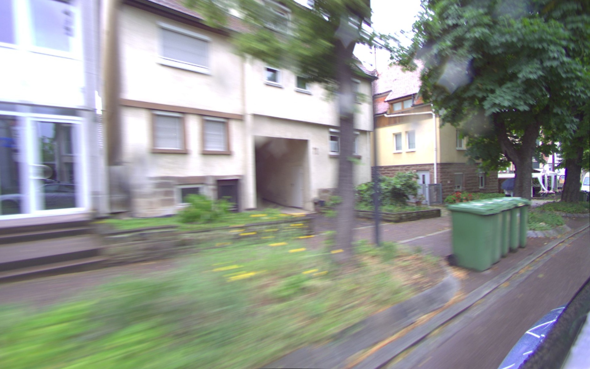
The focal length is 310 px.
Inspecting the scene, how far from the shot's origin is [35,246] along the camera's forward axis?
547cm

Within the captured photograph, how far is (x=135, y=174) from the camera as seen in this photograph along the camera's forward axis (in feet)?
28.2

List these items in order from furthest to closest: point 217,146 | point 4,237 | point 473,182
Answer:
point 473,182
point 217,146
point 4,237

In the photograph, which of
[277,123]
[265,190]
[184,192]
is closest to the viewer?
[184,192]

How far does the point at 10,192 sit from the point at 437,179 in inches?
785

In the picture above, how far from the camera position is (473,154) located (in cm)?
1091

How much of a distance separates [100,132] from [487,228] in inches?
346

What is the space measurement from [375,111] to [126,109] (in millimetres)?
6814

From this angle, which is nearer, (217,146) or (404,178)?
(217,146)

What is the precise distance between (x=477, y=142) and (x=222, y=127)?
29.8 ft

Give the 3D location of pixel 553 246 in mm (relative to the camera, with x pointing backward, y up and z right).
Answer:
(-6709, -1386, 5764)

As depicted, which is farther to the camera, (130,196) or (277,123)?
(277,123)

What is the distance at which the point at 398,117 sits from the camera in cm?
2139

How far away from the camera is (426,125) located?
19.7 m

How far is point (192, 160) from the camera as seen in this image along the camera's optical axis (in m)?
9.80

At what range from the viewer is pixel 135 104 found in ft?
28.2

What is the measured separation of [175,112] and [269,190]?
8106 millimetres

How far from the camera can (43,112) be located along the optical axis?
812 centimetres

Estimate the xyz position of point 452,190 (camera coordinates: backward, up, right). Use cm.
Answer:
(-1954, -56, 1032)

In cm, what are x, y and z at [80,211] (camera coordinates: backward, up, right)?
(-763, -74, -525)

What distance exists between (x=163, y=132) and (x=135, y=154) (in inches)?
42.8

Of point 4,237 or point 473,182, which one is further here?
point 473,182

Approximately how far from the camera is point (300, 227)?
7.90 metres
